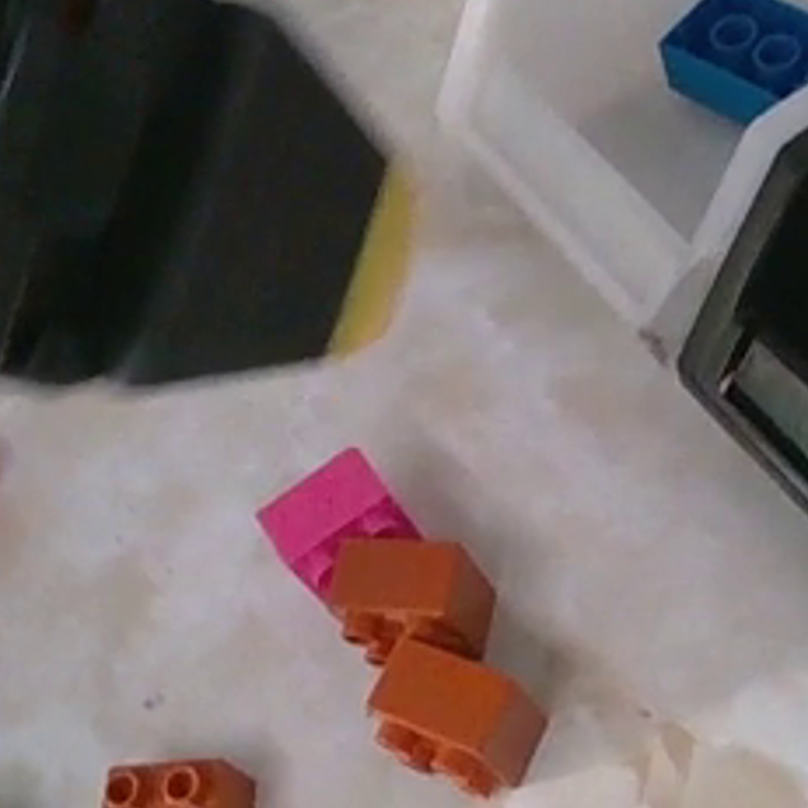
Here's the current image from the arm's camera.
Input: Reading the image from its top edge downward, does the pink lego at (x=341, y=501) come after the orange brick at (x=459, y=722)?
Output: no
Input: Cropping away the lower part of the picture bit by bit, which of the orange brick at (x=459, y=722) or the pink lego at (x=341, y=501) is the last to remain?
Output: the pink lego
